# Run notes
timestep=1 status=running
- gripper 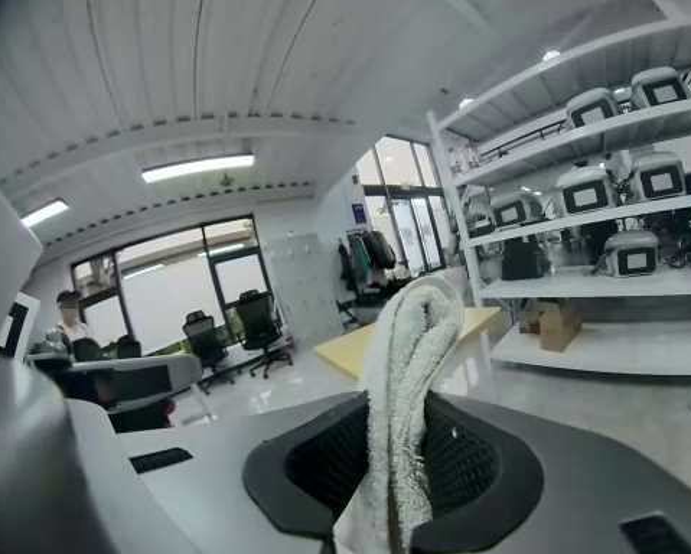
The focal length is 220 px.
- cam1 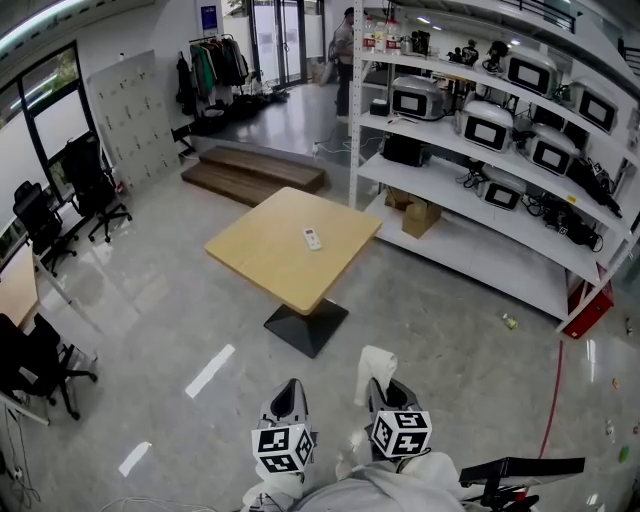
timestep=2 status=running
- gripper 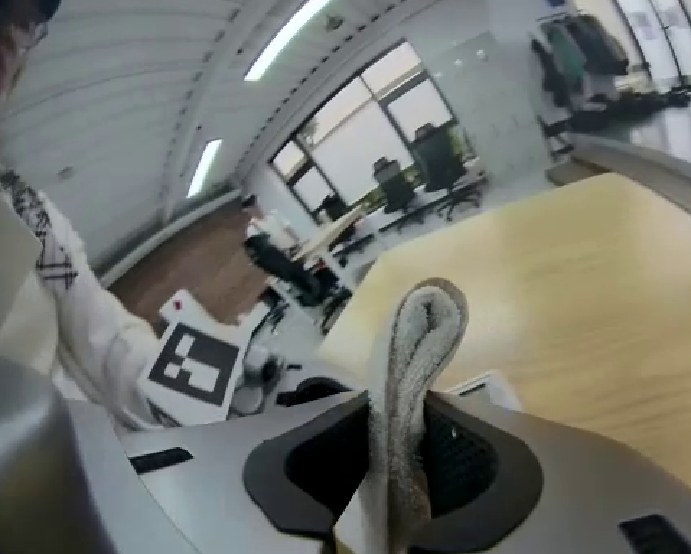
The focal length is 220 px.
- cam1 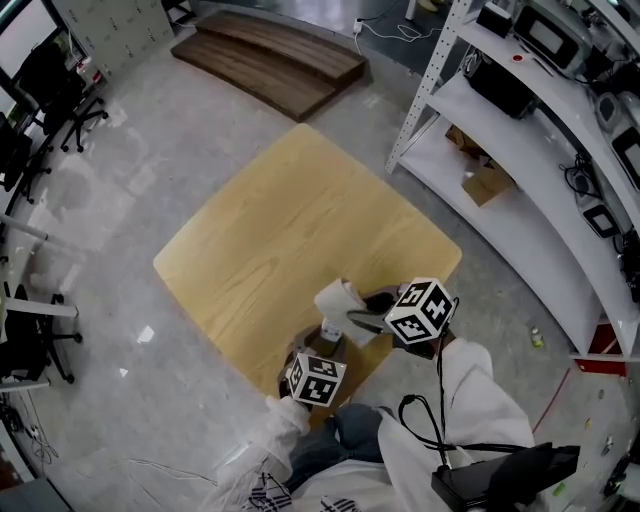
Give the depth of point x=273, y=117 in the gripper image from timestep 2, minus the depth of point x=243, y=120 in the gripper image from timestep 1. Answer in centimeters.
161cm
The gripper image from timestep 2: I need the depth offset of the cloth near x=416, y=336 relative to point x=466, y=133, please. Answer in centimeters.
-208cm
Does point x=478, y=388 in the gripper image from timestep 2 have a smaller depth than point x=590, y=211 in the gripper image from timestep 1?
Yes
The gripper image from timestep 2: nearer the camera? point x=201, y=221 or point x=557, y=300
Point x=557, y=300
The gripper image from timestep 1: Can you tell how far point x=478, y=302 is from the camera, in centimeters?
129cm
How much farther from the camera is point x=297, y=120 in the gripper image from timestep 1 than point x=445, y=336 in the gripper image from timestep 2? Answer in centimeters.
216cm
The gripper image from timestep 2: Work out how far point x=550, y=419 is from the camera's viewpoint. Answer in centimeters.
9cm
